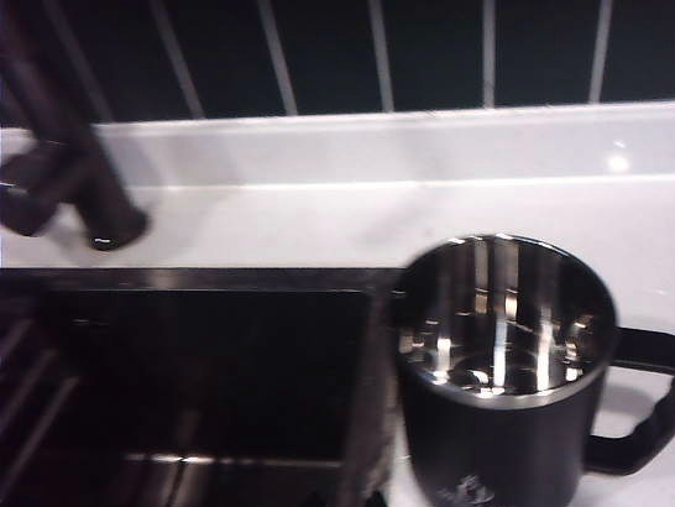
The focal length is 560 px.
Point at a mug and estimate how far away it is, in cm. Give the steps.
Position in the image: (509, 336)
Edge pixels: (451, 240), (586, 470)
Apparent size = sqrt((586 - 451)**2 + (470 - 240)**2) = 267 px
True size ~ 11.7 cm
Distance = focal length * true size / apparent size = 560 * 11.7 / 267 = 24.5 cm
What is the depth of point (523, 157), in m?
0.442
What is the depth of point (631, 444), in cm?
24.8
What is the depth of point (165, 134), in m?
0.458
